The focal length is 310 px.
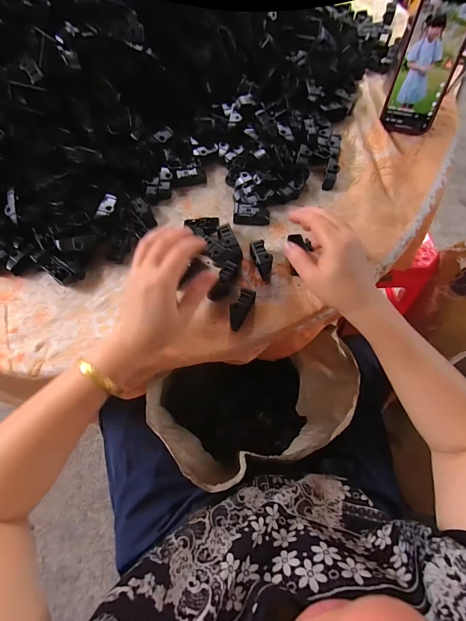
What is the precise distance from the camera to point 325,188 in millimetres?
443

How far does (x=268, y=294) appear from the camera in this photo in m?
0.38

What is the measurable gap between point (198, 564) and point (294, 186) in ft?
1.46

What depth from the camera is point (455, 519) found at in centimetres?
27.5

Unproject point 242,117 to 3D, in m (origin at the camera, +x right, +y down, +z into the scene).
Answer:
(0.014, -0.271, 0.453)

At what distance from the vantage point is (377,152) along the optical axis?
46.9 cm

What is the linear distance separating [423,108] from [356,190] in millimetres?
165

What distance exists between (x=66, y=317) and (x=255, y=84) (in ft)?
1.41

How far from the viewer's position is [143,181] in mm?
428

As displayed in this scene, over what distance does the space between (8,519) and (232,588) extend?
200 millimetres

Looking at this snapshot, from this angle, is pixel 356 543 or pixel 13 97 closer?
pixel 356 543

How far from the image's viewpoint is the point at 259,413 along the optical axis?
56.1cm

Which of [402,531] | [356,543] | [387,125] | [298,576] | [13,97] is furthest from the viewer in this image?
[387,125]

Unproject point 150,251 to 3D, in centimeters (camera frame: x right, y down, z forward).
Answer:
(-8.0, -5.6, 30.2)

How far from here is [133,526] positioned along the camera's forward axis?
45.5cm

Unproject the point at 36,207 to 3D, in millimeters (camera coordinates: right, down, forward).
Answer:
(-236, -123, 379)

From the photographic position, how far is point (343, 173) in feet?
1.50

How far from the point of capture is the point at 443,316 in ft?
2.26

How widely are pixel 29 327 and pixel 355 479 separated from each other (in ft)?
1.65

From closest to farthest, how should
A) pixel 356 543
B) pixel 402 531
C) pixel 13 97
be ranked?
pixel 402 531, pixel 356 543, pixel 13 97

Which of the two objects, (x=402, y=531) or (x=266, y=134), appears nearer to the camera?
(x=402, y=531)

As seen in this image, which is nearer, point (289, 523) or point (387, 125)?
point (289, 523)

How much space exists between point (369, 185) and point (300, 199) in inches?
3.68
